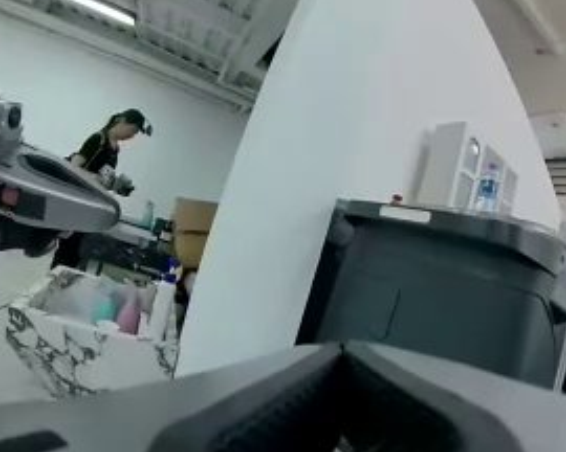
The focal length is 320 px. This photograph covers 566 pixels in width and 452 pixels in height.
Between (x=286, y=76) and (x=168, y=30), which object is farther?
(x=168, y=30)

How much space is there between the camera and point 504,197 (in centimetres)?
213.0

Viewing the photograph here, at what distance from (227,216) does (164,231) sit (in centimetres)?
156.9

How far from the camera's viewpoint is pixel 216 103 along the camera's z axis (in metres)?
4.19

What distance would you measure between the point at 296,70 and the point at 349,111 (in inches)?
6.81

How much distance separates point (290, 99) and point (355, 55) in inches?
9.14

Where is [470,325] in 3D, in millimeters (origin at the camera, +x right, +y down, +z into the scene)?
(327, 187, 497)

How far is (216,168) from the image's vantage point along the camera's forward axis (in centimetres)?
426.6

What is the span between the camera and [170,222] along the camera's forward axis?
2.22 m

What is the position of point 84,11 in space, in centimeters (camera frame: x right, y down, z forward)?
(-268.6, -265.3, 333.0)

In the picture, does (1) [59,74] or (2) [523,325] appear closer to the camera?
(2) [523,325]

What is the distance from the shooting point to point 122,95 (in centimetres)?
382.2

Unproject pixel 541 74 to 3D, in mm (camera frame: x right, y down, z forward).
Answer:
(4831, -2823, 4312)

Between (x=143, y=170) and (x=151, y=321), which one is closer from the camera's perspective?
(x=151, y=321)

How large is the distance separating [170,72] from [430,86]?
322.2cm

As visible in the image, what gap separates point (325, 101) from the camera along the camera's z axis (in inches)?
29.25

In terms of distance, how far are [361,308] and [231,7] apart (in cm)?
293.5

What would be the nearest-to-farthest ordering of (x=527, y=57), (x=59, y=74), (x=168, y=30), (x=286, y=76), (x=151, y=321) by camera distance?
(x=286, y=76)
(x=151, y=321)
(x=168, y=30)
(x=59, y=74)
(x=527, y=57)

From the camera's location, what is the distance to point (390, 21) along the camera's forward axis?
77.2 centimetres

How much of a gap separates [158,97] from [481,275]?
437.1cm

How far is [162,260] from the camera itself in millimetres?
1808

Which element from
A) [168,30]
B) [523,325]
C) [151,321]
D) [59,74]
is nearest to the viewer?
[523,325]

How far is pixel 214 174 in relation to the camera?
425.9 cm
